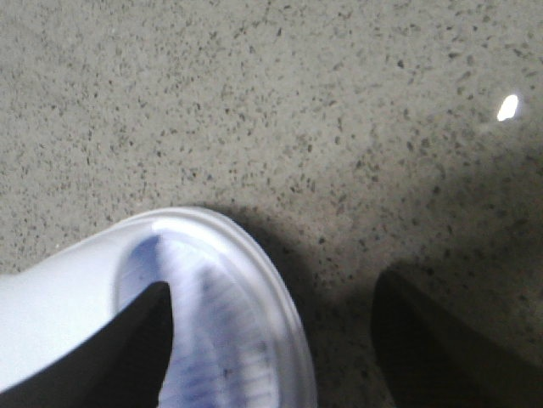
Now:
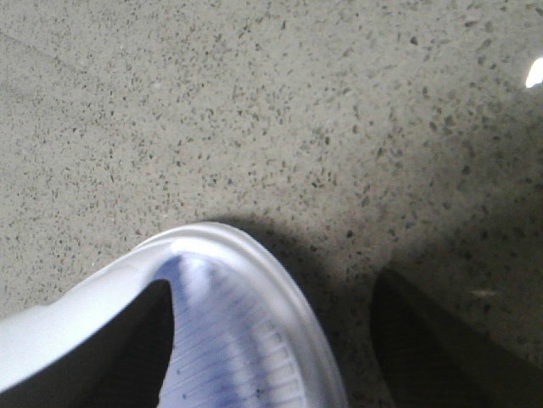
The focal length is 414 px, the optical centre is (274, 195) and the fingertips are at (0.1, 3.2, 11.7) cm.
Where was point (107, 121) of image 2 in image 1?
[89, 102]
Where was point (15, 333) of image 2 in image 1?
out of view
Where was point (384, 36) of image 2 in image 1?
[374, 55]
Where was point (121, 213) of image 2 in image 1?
[94, 197]
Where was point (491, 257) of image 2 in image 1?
[451, 274]
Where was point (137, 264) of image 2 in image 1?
[117, 239]
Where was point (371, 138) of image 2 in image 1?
[351, 151]
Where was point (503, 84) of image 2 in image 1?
[477, 115]
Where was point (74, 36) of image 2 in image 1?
[65, 13]
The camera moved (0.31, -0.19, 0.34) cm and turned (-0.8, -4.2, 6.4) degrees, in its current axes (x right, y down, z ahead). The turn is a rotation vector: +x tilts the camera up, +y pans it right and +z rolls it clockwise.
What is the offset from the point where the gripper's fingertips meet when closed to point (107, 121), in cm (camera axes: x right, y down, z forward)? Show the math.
In image 1: (89, 102)
Lens distortion: small
With the camera's turn undone = (89, 102) rotated by (0.8, 4.2, -6.4) degrees = (115, 118)
Shift in x = 115 - 107 = 8 px, too small to triangulate
Estimated depth: about 21.7 cm
Right of the camera = (x - centre x) * depth / focal length = (107 - 274) * 21.7 / 414 = -8.8 cm
Down from the camera = (y - centre y) * depth / focal length = (121 - 195) * 21.7 / 414 = -3.9 cm
From the fingertips = (right, down, depth) - fingertips = (-8.8, -3.9, 21.7) - (0.1, 3.2, 11.7) = (-8.9, -7.1, 10.0) cm
If I closed now, would that point be between the fingertips? no
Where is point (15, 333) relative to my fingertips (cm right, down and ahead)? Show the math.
In image 1: out of view, so can't triangulate
Estimated depth: about 14.5 cm
Right of the camera = (x - centre x) * depth / focal length = (15 - 274) * 14.5 / 414 = -9.1 cm
Down from the camera = (y - centre y) * depth / focal length = (333 - 195) * 14.5 / 414 = 4.8 cm
From the fingertips = (right, down, depth) - fingertips = (-9.1, 4.8, 14.5) - (0.1, 3.2, 11.7) = (-9.2, 1.6, 2.8) cm
If I closed now, would that point be between the fingertips? no
